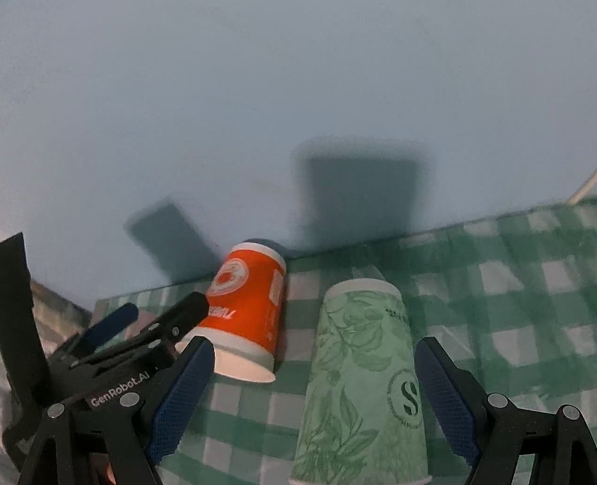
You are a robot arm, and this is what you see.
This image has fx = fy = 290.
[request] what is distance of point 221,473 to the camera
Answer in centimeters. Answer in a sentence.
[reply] The estimated depth of point 221,473 from the camera is 19.8 cm.
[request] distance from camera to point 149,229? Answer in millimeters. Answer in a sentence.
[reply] The camera sees point 149,229 at a depth of 284 mm.
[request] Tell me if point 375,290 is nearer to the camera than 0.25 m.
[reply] yes
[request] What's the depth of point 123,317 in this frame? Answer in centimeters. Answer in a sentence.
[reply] The estimated depth of point 123,317 from the camera is 21.4 cm.
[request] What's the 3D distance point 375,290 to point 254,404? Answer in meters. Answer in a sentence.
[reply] The real-world distance between point 375,290 and point 254,404 is approximately 0.154 m.
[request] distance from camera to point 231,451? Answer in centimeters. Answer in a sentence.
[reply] From the lens, point 231,451 is about 20.9 cm away.
